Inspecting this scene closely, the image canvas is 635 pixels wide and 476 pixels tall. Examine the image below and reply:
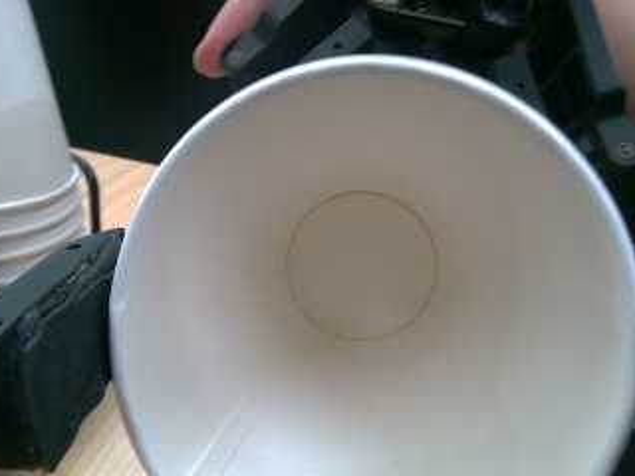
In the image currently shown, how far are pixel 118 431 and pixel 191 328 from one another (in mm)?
211

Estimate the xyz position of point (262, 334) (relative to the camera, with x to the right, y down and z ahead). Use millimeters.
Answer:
(-12, 21, 95)

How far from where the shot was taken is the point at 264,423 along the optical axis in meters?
0.083

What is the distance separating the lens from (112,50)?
1.096 m

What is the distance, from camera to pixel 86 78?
116.4cm

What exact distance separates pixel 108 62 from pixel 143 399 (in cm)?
127.4

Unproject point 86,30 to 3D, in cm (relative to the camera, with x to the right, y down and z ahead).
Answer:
(-61.2, -54.9, 110.3)

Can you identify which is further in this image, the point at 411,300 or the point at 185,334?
the point at 411,300

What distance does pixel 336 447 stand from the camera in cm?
8.3

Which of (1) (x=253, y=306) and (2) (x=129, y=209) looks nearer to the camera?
(1) (x=253, y=306)

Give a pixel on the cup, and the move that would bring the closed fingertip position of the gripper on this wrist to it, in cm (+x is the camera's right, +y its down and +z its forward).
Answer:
(362, 268), offset (0.7, 0.6, -0.3)

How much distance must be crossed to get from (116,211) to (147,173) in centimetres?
10.5

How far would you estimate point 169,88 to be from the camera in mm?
1075

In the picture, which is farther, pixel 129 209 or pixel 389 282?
pixel 129 209

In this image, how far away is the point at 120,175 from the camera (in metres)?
0.536

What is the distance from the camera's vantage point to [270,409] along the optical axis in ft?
0.283

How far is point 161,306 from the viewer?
0.245ft
